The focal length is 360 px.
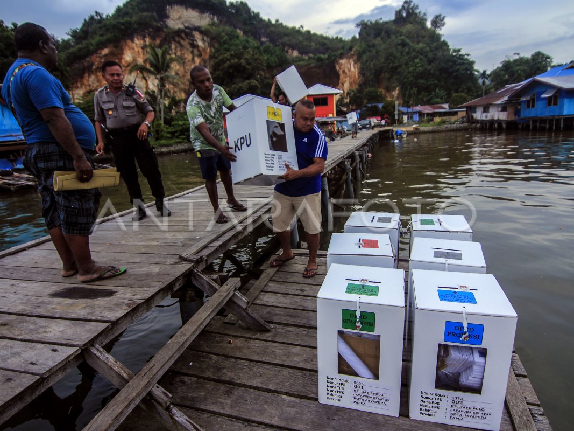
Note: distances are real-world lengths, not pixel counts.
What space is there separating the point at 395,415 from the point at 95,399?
2.87m

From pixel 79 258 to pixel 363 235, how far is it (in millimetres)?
2435

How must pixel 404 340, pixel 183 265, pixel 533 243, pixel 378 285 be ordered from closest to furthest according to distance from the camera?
pixel 378 285
pixel 404 340
pixel 183 265
pixel 533 243

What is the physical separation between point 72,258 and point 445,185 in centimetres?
1146

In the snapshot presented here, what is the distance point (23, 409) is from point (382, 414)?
11.3 feet

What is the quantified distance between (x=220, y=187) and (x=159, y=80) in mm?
32743

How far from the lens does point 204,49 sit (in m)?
51.7

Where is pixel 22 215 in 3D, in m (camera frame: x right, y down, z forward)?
(-8.82, -0.01, 11.83)

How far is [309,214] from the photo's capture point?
3685 millimetres

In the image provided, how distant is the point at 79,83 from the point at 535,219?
4889 cm

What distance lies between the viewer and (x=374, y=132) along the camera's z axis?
27.3 metres

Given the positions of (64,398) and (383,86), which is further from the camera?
(383,86)

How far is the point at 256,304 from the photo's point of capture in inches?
139

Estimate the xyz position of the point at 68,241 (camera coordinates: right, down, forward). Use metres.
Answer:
(-1.77, 0.21, 2.87)

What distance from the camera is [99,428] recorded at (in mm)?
1760

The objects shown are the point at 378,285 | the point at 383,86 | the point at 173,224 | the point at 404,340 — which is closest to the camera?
the point at 378,285

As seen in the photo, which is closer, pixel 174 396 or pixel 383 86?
pixel 174 396

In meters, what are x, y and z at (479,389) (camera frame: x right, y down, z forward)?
(1.03, 0.93, 1.92)

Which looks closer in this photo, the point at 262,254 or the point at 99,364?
the point at 99,364

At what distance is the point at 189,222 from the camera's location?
493cm

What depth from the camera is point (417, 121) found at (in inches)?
1886

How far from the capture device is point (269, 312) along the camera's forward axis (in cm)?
338

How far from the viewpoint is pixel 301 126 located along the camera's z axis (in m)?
3.44
